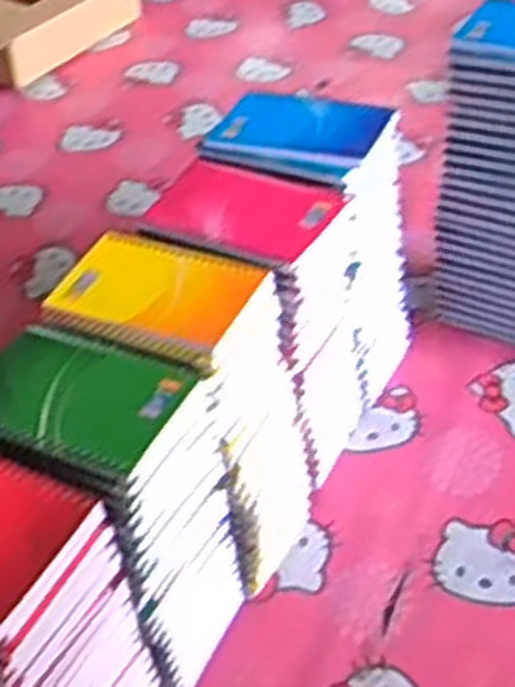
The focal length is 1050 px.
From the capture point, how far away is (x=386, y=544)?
0.845 meters

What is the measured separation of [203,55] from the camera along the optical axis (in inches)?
60.05

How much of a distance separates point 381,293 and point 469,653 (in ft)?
1.012

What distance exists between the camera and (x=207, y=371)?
0.651 meters

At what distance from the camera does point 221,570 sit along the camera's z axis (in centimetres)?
79.1

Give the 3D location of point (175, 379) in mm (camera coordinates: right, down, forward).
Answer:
(-49, 21, 630)

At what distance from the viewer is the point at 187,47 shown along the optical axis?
1548 millimetres

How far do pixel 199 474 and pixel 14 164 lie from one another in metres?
0.776

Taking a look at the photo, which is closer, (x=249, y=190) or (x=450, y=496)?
(x=249, y=190)

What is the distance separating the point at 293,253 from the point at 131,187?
57.7 cm

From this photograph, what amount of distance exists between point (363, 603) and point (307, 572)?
51 millimetres

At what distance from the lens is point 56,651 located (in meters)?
0.570

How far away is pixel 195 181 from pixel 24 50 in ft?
2.699

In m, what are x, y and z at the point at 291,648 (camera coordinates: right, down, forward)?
(0.025, 0.221, 0.784)

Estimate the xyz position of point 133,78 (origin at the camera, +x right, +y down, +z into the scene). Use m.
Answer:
(-0.181, -0.384, 1.506)

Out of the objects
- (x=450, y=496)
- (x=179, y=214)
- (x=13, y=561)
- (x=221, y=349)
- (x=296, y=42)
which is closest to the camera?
(x=13, y=561)

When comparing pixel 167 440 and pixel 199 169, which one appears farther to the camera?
pixel 199 169

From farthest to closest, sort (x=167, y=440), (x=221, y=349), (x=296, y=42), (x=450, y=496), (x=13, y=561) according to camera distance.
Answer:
(x=296, y=42)
(x=450, y=496)
(x=221, y=349)
(x=167, y=440)
(x=13, y=561)

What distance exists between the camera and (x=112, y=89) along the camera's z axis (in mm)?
1477

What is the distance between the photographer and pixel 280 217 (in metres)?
0.744

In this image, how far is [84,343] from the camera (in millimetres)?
677

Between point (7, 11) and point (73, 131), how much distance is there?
298mm
